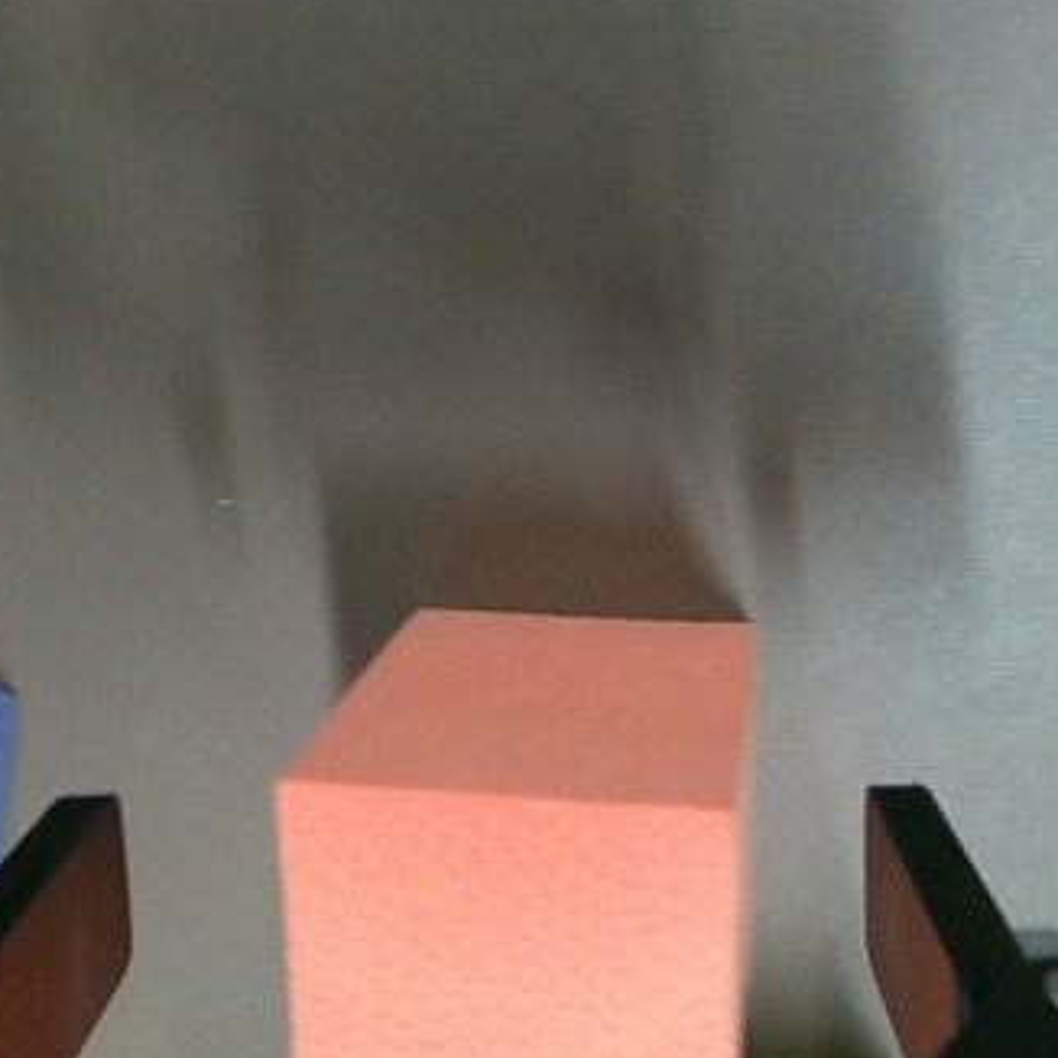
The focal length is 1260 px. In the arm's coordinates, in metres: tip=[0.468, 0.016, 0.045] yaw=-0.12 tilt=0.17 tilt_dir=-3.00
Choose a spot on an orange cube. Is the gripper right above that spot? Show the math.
Orange cube: pixel (507, 894)
Spot straight below the gripper: (499, 806)
Gap right in the picture ≈ 0.002 m
Gap up in the picture ≈ -0.009 m
Picture right, in the arm's axes = (cos(yaw), sin(yaw)) = (cos(-0.12), sin(-0.12)) = (0.993, -0.120)
Picture up, in the arm's axes = (-sin(yaw), cos(yaw)) = (0.120, 0.993)
Move = gap right × picture right + gap up × picture up = 0.002 × (0.993, -0.120) + (-0.009) × (0.120, 0.993) = (0.001, -0.009) m
Goal = tip + move = (0.468, 0.016) + (0.001, -0.009) = (0.469, 0.007) m
Distance to move = √(0.001² + (-0.009)²) = 0.009 m
Lined up (within 0.02 m)? 0.009 < 0.02, so yes
